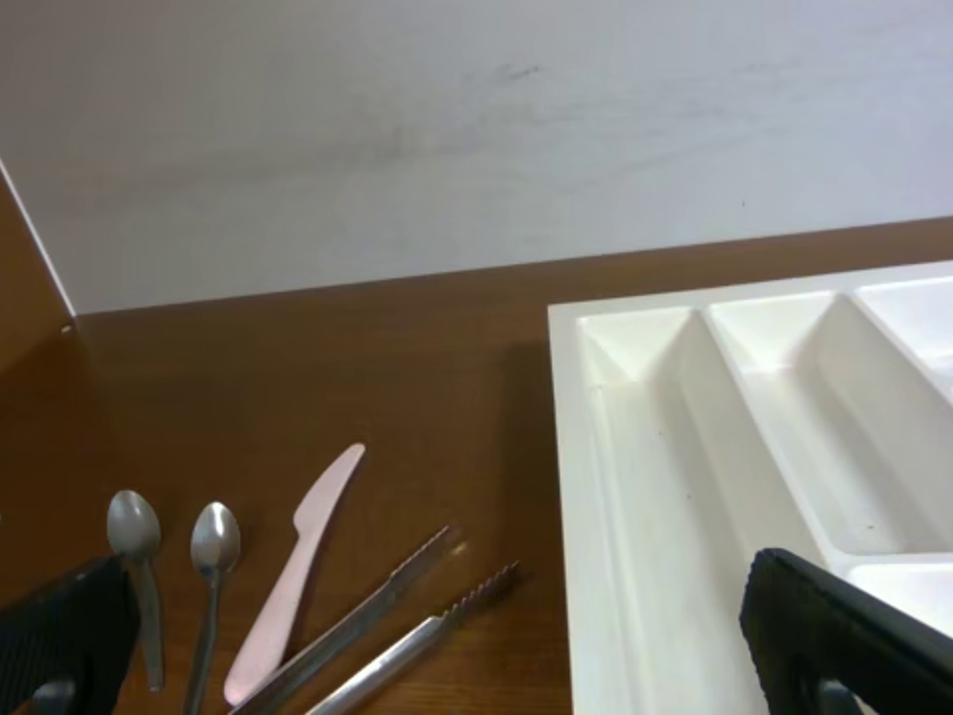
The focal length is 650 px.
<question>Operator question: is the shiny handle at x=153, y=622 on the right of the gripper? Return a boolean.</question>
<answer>False</answer>
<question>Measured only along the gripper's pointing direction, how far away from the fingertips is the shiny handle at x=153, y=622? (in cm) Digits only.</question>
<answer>15.6</answer>
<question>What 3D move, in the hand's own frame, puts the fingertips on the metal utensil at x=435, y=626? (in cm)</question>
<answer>left 0.4; down 15.7; forward 13.1</answer>
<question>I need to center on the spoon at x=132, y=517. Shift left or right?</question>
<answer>left</answer>
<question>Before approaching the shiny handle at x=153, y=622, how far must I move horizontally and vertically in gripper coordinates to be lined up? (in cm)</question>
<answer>left 14.4; down 18.4</answer>
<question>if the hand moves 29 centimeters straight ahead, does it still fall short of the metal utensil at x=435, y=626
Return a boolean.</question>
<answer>False</answer>
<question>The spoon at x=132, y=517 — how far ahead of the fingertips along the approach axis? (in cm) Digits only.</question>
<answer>21.5</answer>
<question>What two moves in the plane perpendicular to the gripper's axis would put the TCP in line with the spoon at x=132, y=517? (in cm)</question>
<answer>left 17.7; down 16.7</answer>
